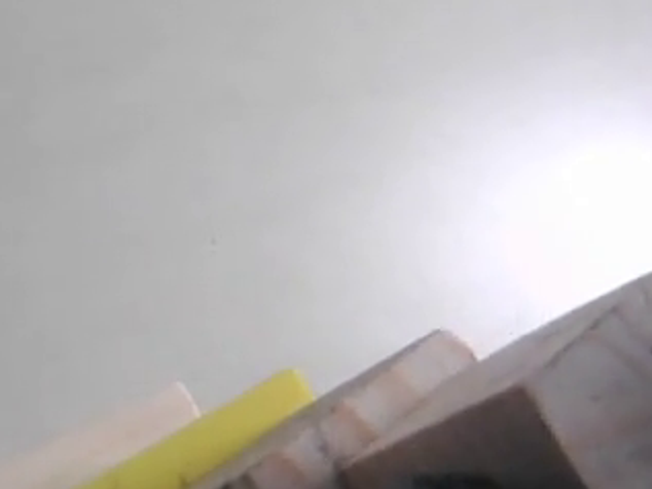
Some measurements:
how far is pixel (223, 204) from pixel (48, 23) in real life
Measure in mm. about 89 mm
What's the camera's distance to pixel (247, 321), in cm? about 38.1 cm
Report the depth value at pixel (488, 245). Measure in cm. about 48.0 cm
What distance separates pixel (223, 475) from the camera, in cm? about 14.8 cm
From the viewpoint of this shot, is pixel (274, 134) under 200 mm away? no
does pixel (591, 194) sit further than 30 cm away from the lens yes
